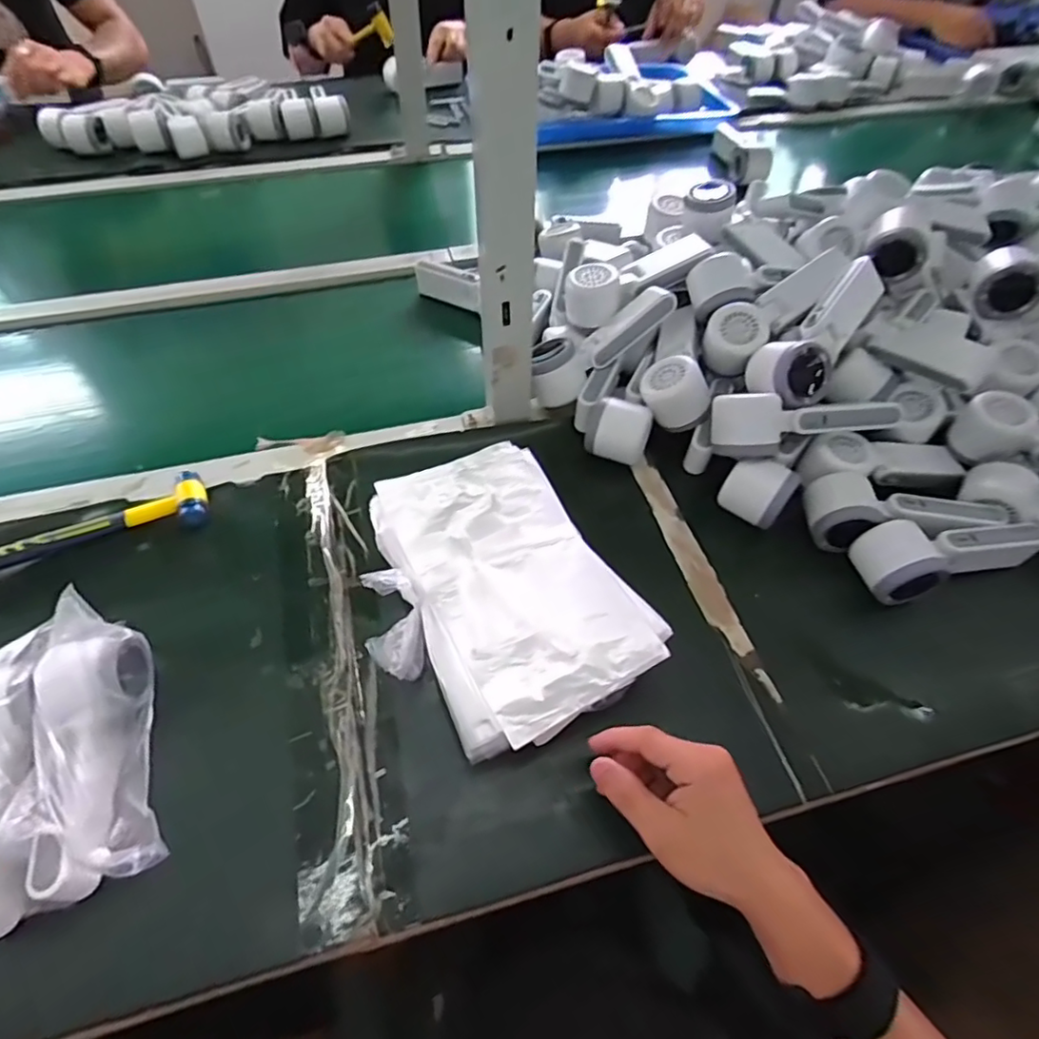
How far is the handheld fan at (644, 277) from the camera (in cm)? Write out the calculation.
Edges: (564, 290), (712, 249)
Actual size ~ 16.4 cm
Size in pixels = sqrt((712 - 564)**2 + (290 - 249)**2) = 154 px
Focal length ~ 590 px
Distance from the camera = focal length * actual size / size in pixels = 590 * 16.4 / 154 = 62.8 cm
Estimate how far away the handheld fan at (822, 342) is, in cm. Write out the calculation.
Edges: (748, 391), (875, 270)
Actual size ~ 16.3 cm
Size in pixels = sqrt((875 - 748)**2 + (391 - 270)**2) = 175 px
Distance from the camera = focal length * actual size / size in pixels = 590 * 16.3 / 175 = 55.0 cm
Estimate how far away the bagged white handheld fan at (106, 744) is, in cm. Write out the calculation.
Edges: (71, 584), (60, 905)
Actual size ~ 21.9 cm
Size in pixels = sqrt((71 - 60)**2 + (905 - 584)**2) = 321 px
Distance from the camera = focal length * actual size / size in pixels = 590 * 21.9 / 321 = 40.3 cm
